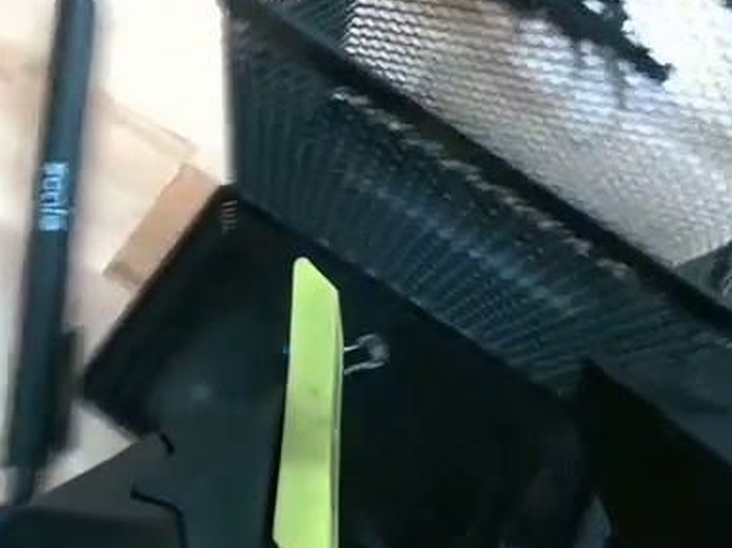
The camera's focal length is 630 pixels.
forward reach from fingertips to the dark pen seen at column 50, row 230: 52 millimetres
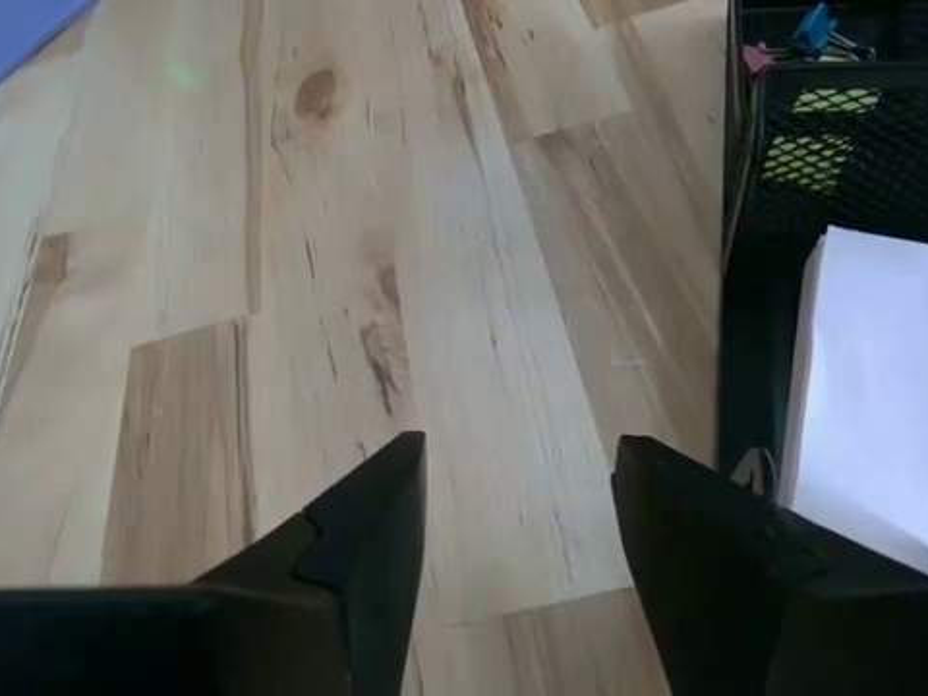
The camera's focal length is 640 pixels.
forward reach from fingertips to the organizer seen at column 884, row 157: 46 millimetres
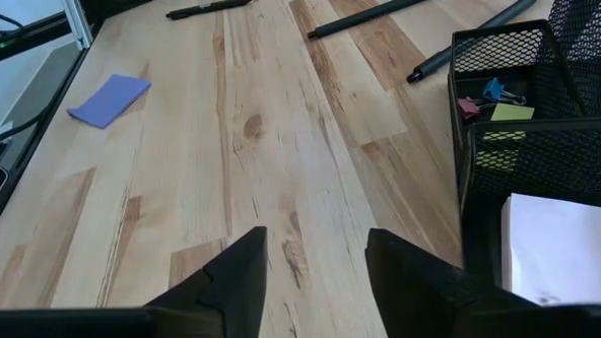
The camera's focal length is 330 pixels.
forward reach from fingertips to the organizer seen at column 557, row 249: 21 millimetres
